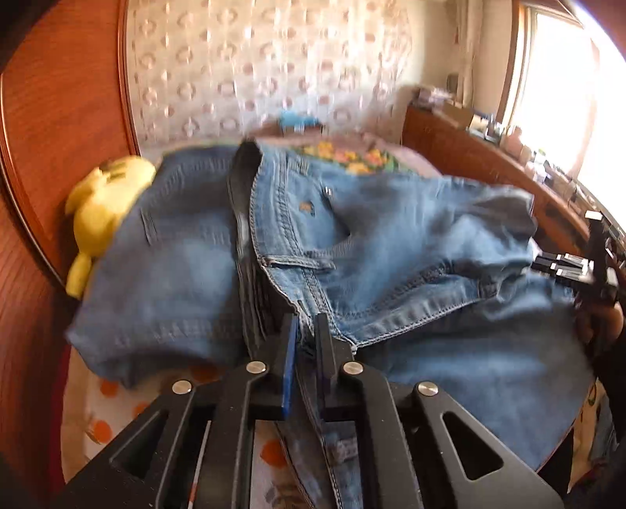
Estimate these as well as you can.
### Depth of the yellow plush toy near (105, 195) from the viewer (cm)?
about 41.2 cm

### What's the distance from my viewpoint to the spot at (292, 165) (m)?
about 0.259 m

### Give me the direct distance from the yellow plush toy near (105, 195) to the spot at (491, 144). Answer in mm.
about 2037 mm

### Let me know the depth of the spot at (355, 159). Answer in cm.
about 107.3 cm

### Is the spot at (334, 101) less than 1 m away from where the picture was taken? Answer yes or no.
no

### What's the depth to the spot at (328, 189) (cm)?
about 26.2 cm

